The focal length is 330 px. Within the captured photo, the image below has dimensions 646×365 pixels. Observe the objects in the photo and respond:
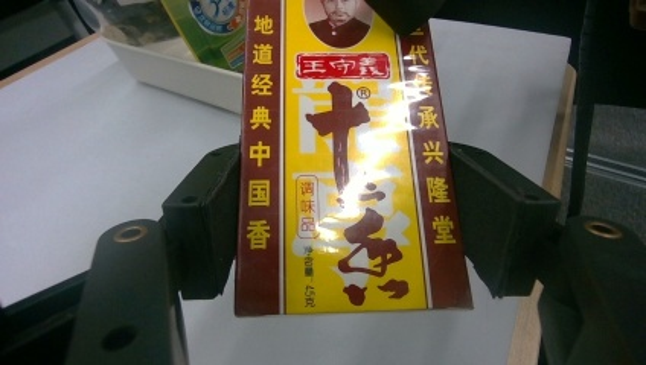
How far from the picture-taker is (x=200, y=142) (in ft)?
0.870

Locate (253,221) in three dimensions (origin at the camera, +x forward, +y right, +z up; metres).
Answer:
(0.087, -0.018, -0.010)

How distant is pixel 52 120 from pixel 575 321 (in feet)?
1.301

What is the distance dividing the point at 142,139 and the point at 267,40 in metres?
0.216

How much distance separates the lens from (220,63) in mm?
250

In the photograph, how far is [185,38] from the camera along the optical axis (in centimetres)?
23.0

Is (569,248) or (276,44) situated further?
(276,44)

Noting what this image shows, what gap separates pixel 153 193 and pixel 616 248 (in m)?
0.245

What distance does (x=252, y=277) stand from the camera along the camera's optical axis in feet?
0.268

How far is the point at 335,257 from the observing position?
8.3 centimetres

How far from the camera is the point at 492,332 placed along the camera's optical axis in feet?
0.508

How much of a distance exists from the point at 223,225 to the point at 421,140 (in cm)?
6.0

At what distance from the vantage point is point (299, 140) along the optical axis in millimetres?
94

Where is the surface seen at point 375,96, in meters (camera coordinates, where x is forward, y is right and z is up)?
(0.100, 0.016, 0.026)

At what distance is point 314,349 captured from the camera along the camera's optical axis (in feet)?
0.514

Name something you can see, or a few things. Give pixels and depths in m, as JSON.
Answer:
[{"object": "yellow-and-maroon printed cardboard box", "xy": [351, 160], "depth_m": 0.094}]

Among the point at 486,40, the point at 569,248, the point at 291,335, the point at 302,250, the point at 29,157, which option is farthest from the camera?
the point at 486,40
